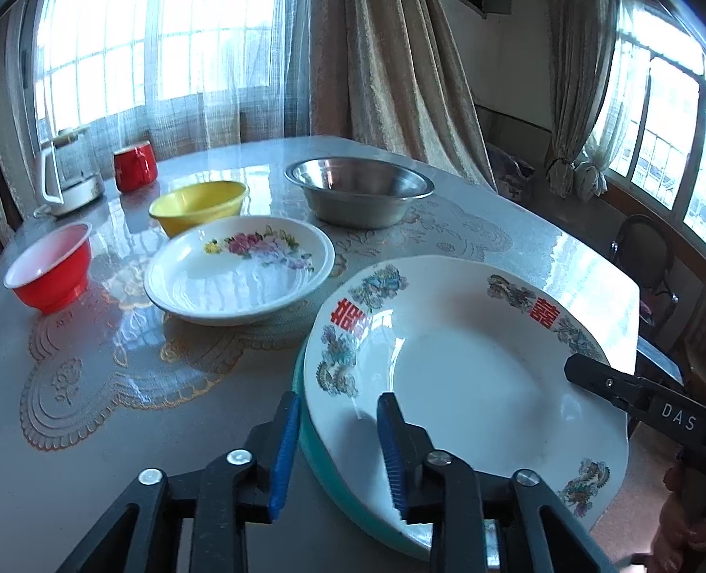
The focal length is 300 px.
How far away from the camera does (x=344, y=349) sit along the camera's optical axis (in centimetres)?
14.7

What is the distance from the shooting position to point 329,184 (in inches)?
14.65

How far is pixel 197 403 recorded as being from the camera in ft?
0.473

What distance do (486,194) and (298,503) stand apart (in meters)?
0.592

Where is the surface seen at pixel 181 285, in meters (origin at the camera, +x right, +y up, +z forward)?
(-0.140, 0.004, 0.217)

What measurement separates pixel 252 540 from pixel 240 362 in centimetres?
10.7

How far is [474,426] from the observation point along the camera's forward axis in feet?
0.471

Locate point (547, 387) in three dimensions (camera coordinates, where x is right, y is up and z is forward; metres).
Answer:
(0.130, -0.062, 0.160)

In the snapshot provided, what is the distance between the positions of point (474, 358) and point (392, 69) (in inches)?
43.60

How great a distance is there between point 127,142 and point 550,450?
1234 mm

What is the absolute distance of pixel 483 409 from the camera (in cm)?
15.3

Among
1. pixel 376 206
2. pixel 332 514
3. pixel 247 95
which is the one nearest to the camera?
pixel 332 514

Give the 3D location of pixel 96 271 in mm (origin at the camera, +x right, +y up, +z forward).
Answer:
(-276, 26, 237)

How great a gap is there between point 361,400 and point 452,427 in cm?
5.6

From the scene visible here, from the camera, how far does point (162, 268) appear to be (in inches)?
8.27

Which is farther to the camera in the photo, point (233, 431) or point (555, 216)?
point (555, 216)

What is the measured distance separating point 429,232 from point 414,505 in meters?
0.324

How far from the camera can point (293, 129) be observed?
107.3 cm

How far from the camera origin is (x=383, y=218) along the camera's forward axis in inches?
12.54

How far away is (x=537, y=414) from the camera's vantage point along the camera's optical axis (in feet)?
0.483

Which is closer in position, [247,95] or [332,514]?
[332,514]

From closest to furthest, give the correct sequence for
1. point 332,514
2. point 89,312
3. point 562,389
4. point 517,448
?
point 332,514 → point 517,448 → point 562,389 → point 89,312

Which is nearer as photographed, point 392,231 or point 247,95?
point 392,231
